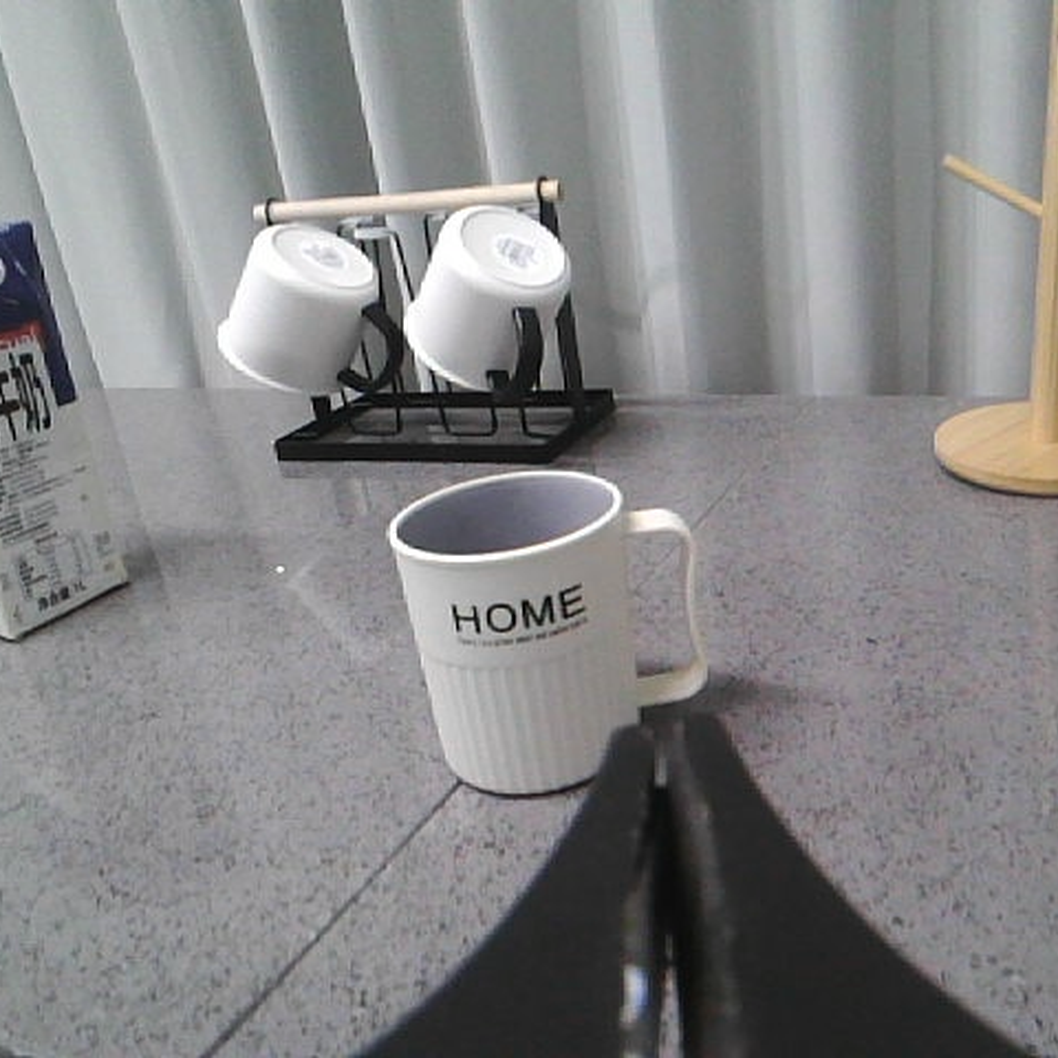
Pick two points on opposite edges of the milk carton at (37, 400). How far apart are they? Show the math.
True size ≈ 18.8 cm
Edge pixels: (37, 256), (37, 624)
Size in the image = 624 − 256 = 368 px
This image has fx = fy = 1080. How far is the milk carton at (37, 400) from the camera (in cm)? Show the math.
Depth = focal length × true size / size in the image = 1080 × 18.8 / 368 = 55.2 cm
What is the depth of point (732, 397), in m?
0.835
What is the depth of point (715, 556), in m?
0.566
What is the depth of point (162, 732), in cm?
46.3
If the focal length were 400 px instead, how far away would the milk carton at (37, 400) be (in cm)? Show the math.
Depth = focal length × true size / size in the image = 400 × 18.8 / 368 = 20.4 cm
